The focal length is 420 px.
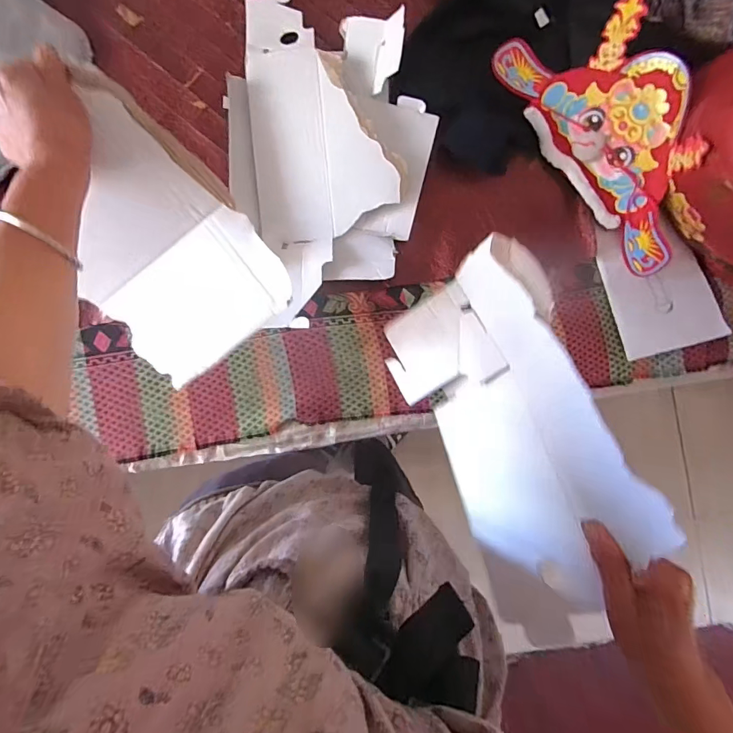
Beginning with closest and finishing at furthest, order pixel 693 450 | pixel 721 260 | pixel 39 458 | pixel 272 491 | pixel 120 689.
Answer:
1. pixel 120 689
2. pixel 39 458
3. pixel 272 491
4. pixel 721 260
5. pixel 693 450

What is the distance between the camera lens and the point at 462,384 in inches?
18.91

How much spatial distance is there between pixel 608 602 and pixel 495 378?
208 millimetres

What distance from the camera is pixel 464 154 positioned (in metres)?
0.670

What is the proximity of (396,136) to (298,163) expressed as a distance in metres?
0.163

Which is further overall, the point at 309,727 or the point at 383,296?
the point at 383,296

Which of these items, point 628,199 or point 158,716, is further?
point 628,199

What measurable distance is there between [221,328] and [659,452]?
1.385 metres

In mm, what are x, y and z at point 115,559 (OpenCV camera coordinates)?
(-133, 100, 247)

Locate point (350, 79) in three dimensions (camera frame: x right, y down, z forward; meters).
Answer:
(-0.026, -0.471, 0.637)

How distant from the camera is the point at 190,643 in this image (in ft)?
0.755

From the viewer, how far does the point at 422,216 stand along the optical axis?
687 millimetres

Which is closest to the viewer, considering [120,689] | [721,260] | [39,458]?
[120,689]

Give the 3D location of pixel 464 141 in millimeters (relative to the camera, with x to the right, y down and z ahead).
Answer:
(165, -384, 664)

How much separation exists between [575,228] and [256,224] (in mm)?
540

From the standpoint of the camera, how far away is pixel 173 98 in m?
0.655

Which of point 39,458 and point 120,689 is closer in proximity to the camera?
point 120,689

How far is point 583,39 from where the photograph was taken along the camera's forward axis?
63.4 centimetres

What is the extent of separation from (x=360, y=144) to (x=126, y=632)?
0.642 m

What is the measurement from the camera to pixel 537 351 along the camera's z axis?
1.290 feet

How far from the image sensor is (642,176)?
0.635 metres

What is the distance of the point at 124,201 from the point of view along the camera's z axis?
1.554 ft

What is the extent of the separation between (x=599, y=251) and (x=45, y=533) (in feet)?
2.557
